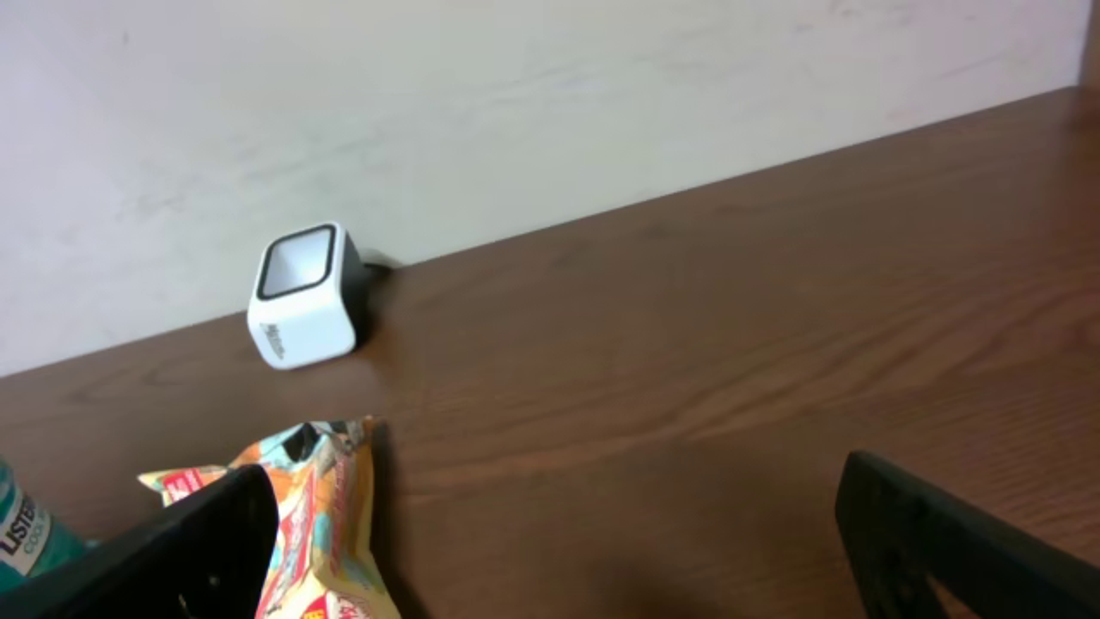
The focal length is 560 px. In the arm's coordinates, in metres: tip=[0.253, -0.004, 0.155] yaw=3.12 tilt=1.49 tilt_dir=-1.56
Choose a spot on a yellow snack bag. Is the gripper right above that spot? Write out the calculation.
Yellow snack bag: at (322, 585)
Where the gripper would land: below the picture
Error right in the picture ≈ -0.125 m
Error up in the picture ≈ 0.074 m
Picture right, in the arm's axes = (cos(yaw), sin(yaw)) = (cos(3.12), sin(3.12)) = (-1.000, 0.022)
Picture up, in the arm's axes = (-sin(yaw), cos(yaw)) = (-0.022, -1.000)
Move = error right · picture right + error up · picture up = -0.125 · (-1.000, 0.022) + 0.074 · (-0.022, -1.000) = (0.123, -0.077) m
Goal = tip + move = (0.253, -0.004) + (0.123, -0.077) = (0.376, -0.081) m
Distance to move = √(0.123² + (-0.077)²) = 0.145 m
Lined up (within 0.02 m)? 0.145 ≥ 0.02, so no
